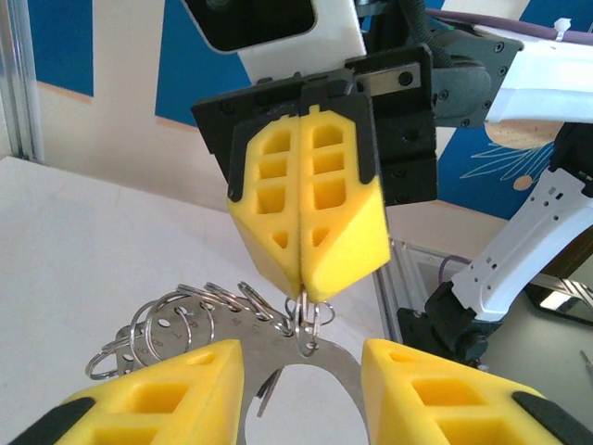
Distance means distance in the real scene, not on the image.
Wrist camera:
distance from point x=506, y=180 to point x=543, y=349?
12.9 inches or so.
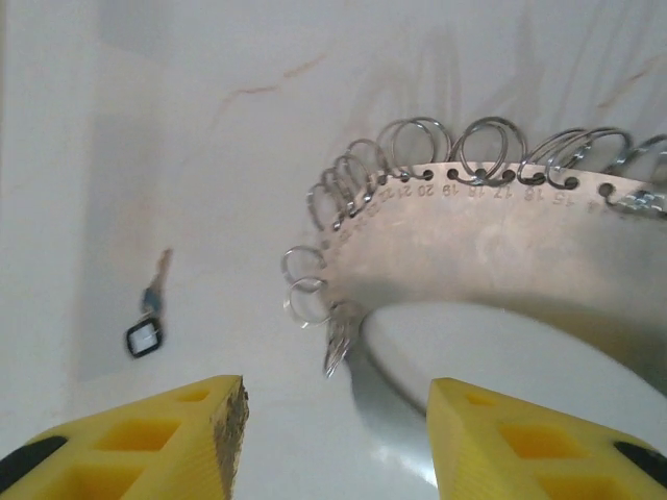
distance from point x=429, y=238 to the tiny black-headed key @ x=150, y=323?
8.1 inches or so.
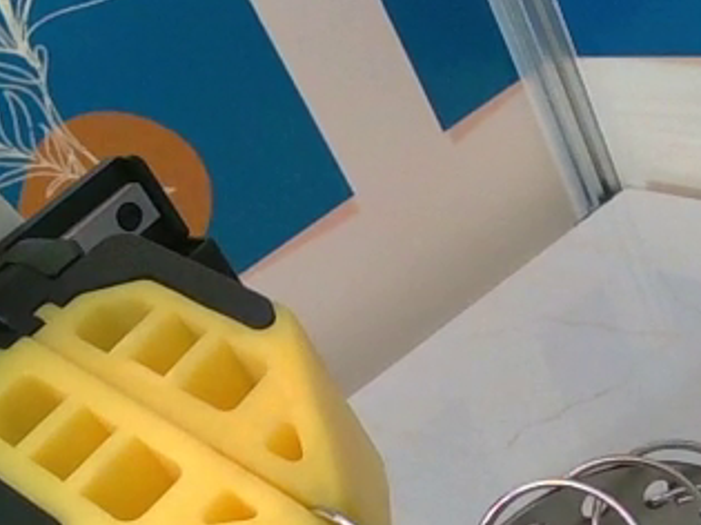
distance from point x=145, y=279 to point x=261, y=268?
25.4 inches or so.
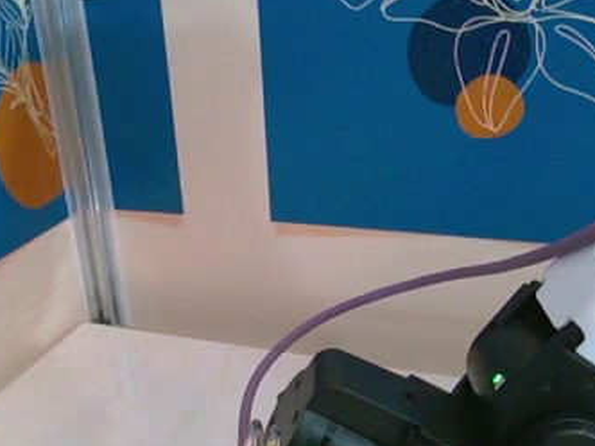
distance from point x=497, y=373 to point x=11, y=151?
23.4 inches or so.
